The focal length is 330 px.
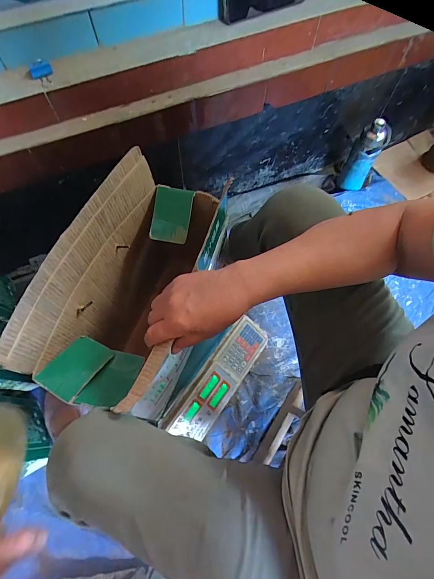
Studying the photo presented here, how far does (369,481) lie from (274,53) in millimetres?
688

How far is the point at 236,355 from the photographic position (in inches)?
30.19

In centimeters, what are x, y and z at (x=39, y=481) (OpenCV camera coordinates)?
(-37.2, 40.2, 69.7)

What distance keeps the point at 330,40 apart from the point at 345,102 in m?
0.20

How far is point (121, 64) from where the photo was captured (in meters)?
0.54

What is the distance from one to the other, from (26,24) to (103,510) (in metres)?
0.61

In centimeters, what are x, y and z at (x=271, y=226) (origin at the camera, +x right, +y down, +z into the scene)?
(7.7, -8.9, 47.2)

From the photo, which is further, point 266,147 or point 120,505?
point 266,147

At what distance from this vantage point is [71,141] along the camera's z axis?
0.57 meters

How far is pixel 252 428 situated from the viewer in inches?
29.33

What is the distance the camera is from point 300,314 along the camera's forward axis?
0.47 meters

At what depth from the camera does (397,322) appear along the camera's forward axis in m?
0.44

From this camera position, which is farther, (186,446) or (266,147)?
(266,147)

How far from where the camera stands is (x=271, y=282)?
37.2cm

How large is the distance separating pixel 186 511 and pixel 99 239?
36.9 cm

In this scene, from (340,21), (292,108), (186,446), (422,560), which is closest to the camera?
(422,560)

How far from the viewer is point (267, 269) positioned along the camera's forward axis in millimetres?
375

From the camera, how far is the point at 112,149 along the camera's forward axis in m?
0.63

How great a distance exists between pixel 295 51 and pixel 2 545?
790 mm

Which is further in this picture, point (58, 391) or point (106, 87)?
point (106, 87)

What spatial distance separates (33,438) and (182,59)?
0.76 metres

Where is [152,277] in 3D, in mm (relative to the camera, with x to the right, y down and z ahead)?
(-136, -26, 702)

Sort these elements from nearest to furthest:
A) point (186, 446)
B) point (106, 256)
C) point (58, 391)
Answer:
1. point (186, 446)
2. point (58, 391)
3. point (106, 256)
